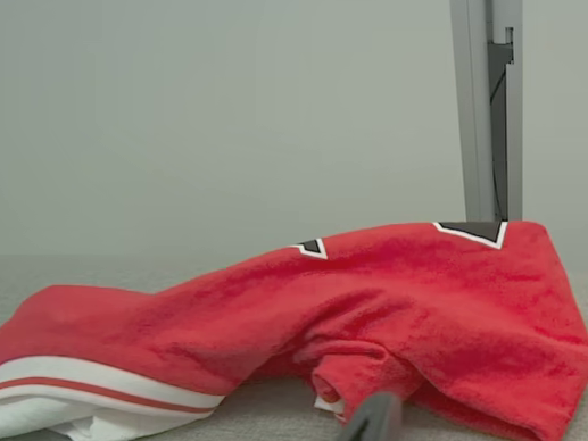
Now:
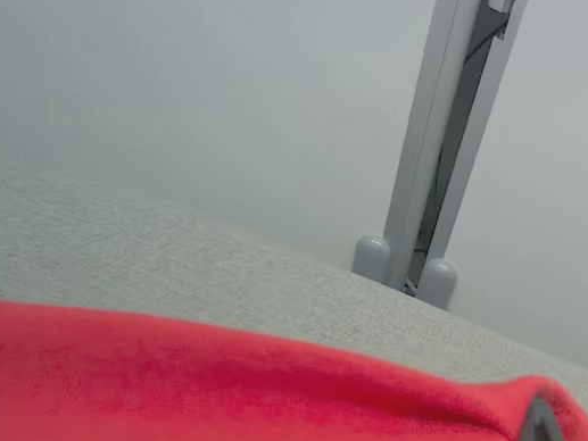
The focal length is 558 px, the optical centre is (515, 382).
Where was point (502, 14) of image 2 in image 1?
[506, 44]
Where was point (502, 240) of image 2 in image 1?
[566, 225]
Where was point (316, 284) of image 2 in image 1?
hidden
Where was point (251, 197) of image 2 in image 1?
hidden
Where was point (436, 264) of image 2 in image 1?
hidden
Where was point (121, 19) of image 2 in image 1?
[237, 164]
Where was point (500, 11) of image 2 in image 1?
[504, 43]
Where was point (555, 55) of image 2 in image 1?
[561, 59]
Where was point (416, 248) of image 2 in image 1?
hidden
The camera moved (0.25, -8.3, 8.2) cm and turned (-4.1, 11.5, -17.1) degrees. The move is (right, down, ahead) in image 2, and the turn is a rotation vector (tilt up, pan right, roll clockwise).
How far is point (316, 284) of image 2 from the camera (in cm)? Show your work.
In image 1: hidden, so can't triangulate
Depth: about 31.3 cm
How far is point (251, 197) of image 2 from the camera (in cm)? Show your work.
In image 1: hidden, so can't triangulate
Depth: about 60.4 cm
